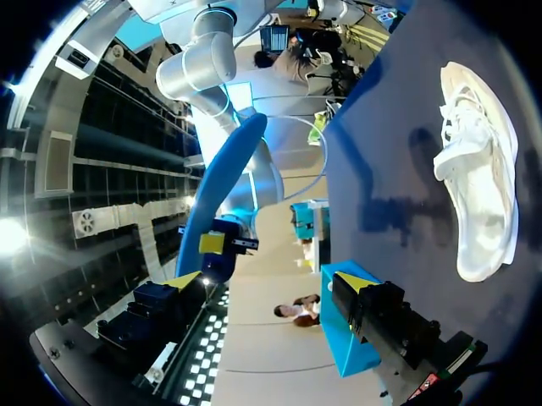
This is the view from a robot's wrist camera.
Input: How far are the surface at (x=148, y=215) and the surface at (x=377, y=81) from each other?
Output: Approximately 16.7 feet.
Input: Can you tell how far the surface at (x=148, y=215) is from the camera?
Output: Approximately 13.0 feet.
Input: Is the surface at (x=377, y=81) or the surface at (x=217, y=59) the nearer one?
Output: The surface at (x=217, y=59).
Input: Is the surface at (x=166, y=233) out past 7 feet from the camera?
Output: Yep.
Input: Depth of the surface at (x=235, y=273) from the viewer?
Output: Approximately 8.9 feet.
